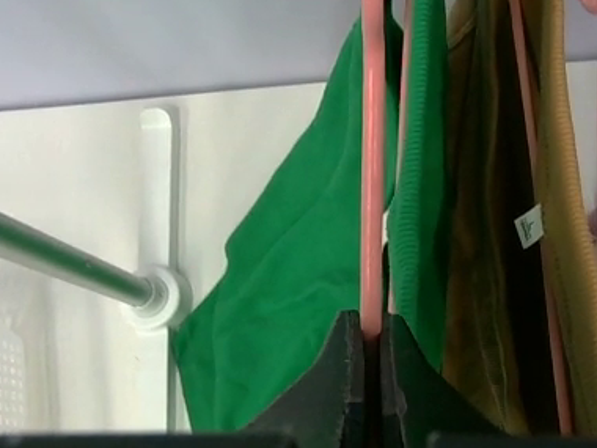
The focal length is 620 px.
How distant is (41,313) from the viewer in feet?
1.975

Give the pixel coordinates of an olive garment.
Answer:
(492, 178)

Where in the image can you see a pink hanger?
(377, 178)

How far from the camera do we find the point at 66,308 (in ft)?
1.960

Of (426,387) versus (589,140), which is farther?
(589,140)

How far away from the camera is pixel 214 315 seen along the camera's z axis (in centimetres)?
53.7

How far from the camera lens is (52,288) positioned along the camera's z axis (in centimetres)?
60.8

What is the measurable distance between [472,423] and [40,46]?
0.573 meters

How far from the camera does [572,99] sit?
0.539 m

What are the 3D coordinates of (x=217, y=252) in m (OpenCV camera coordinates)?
(-0.072, 0.026, 0.578)

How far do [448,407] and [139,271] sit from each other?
0.509m

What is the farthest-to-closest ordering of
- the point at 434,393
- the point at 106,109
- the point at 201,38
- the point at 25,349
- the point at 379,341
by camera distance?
the point at 106,109 → the point at 25,349 → the point at 201,38 → the point at 379,341 → the point at 434,393

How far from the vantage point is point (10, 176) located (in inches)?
25.79

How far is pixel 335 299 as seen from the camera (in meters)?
0.471

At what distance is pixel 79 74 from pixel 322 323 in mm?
338

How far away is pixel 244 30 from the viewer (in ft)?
1.748

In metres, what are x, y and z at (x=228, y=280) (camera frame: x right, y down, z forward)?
(-0.058, 0.049, 0.536)

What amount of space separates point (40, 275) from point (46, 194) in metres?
0.082
